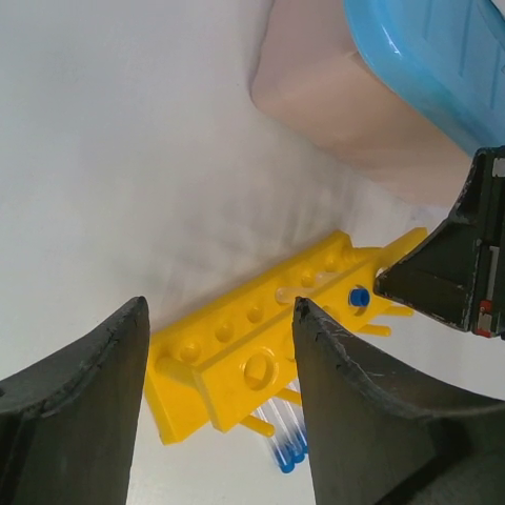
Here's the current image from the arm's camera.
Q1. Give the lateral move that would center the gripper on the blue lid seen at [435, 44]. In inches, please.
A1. 5.0 in right

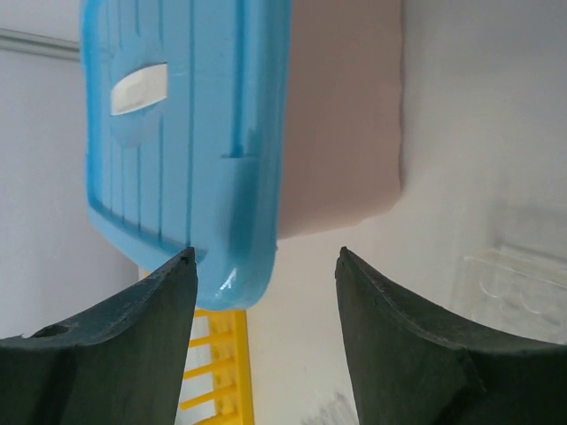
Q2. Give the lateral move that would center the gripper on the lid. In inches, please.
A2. 1.6 in left

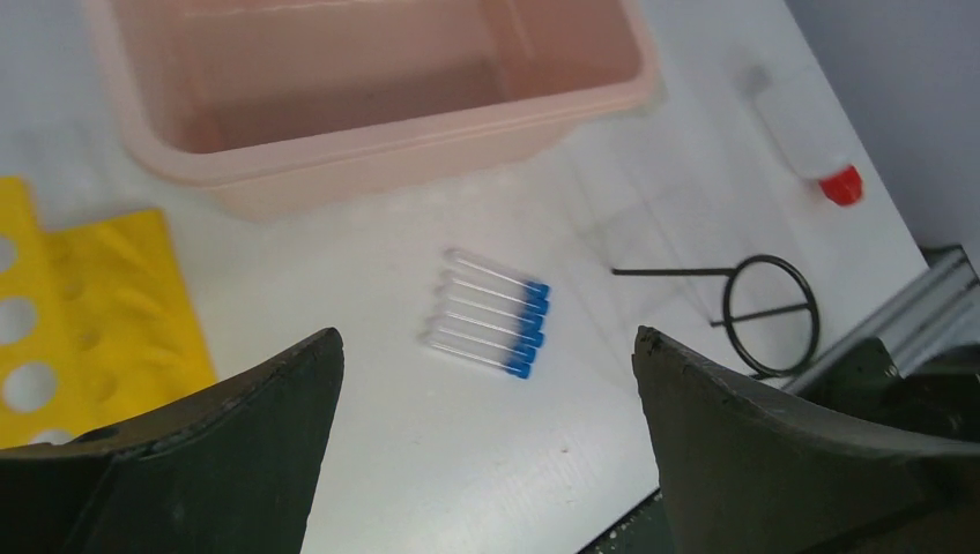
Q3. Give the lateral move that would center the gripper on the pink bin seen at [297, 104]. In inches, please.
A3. 5.7 in left

